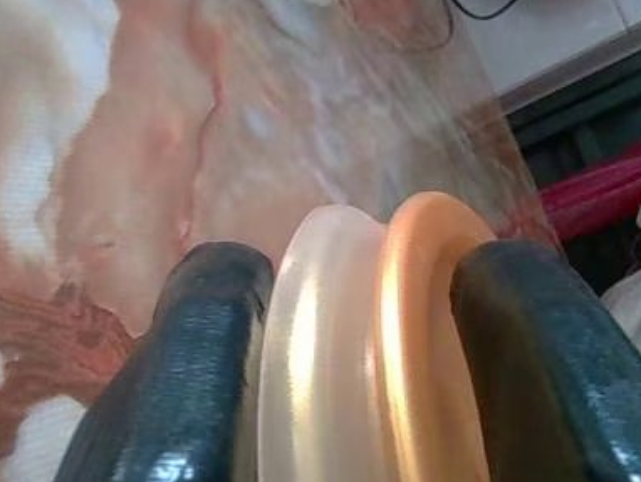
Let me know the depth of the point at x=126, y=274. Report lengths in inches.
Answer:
5.7
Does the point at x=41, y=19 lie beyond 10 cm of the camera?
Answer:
Yes.
